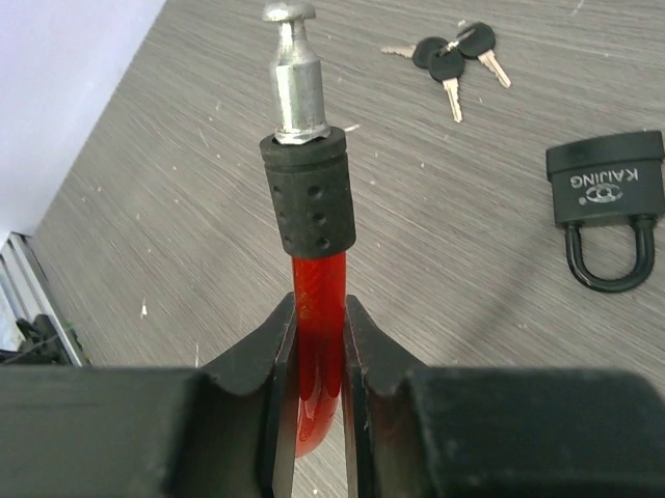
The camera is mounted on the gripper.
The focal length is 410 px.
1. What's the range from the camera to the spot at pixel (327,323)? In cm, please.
10.5 cm
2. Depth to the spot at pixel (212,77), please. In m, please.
0.486 m
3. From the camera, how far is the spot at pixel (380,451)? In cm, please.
5.6 cm
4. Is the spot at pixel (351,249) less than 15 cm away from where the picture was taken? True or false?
False
